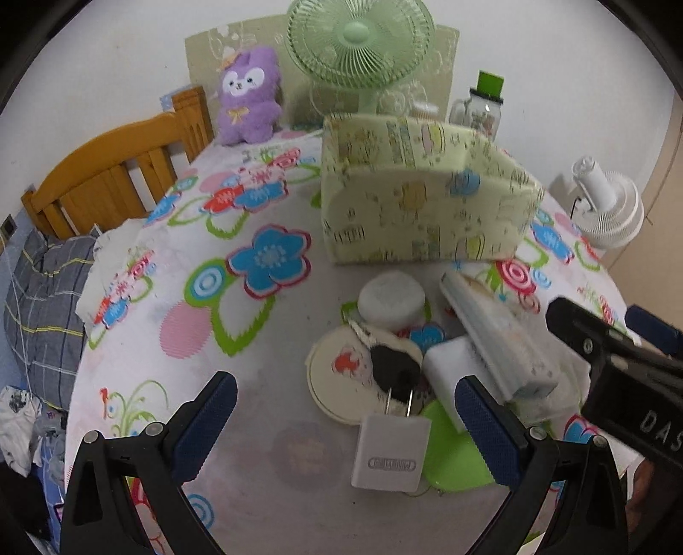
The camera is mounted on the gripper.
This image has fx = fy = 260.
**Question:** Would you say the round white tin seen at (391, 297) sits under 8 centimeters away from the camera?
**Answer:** No

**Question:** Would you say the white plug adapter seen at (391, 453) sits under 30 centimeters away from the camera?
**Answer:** Yes

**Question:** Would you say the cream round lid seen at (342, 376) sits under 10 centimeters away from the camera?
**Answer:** No

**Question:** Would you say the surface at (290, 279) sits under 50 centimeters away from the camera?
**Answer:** Yes

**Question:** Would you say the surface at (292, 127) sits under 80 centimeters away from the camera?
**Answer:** Yes

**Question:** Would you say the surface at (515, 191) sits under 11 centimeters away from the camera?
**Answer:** No

